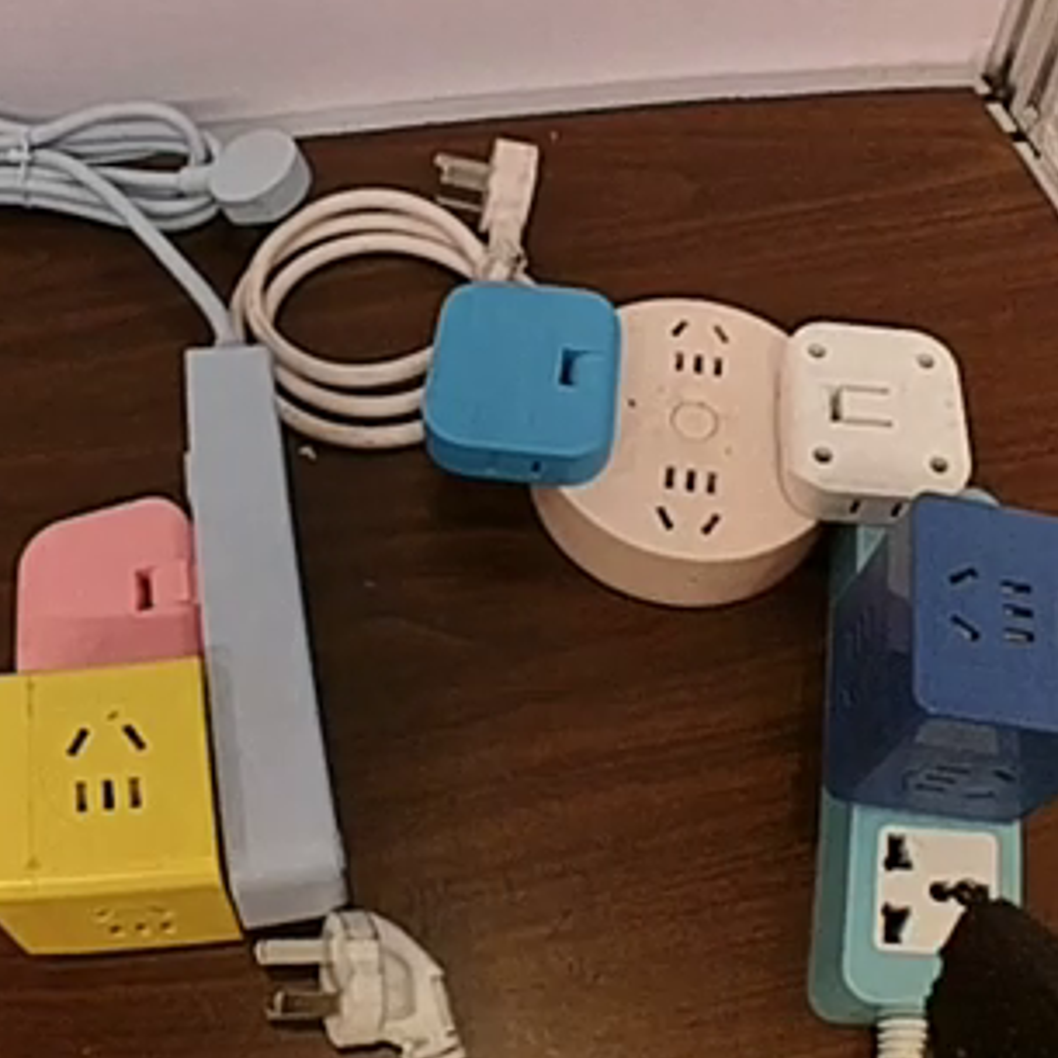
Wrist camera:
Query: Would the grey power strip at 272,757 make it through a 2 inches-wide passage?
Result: Yes
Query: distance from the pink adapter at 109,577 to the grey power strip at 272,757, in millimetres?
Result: 92 millimetres
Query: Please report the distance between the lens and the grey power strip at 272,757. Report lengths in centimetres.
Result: 26.7 centimetres
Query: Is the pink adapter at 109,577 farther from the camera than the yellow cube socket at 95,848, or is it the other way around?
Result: The pink adapter
